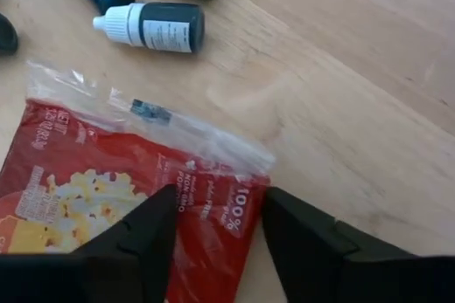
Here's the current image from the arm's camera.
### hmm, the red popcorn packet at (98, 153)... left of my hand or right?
left

